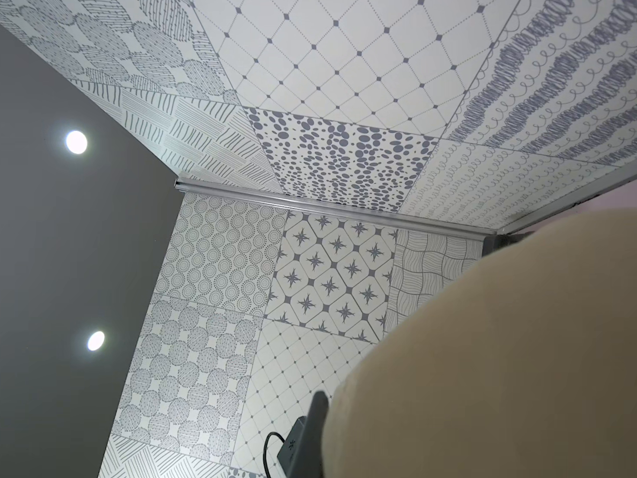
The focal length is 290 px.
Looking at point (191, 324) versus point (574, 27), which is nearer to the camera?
point (574, 27)

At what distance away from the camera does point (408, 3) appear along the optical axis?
0.277m

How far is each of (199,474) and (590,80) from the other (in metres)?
1.043

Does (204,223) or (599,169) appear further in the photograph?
(204,223)

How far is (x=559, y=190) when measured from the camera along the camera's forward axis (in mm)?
528

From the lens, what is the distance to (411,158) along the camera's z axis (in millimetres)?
538

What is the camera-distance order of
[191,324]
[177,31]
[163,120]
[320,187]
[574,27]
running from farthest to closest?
[191,324]
[320,187]
[163,120]
[177,31]
[574,27]

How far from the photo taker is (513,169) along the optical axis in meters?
0.497

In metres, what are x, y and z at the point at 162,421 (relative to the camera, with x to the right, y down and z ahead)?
(-0.413, 0.453, 0.787)

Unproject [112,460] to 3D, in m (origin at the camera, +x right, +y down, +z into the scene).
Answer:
(-0.536, 0.538, 0.777)

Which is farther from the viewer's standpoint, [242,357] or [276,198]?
[276,198]

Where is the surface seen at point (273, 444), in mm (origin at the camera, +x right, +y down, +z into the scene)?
(-113, 492, 752)

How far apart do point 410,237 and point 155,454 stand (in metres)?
0.878

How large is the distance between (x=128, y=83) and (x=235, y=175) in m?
0.332

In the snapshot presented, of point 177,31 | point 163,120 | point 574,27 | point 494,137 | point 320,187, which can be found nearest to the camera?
point 574,27

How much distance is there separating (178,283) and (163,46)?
0.618 m

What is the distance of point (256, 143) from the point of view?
61.8cm

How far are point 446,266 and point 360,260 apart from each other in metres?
0.247

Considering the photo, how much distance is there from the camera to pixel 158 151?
76.7cm

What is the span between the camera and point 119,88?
535 millimetres

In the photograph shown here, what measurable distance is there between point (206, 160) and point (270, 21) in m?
0.496

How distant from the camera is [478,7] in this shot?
0.265m

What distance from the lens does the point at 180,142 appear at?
2.275ft
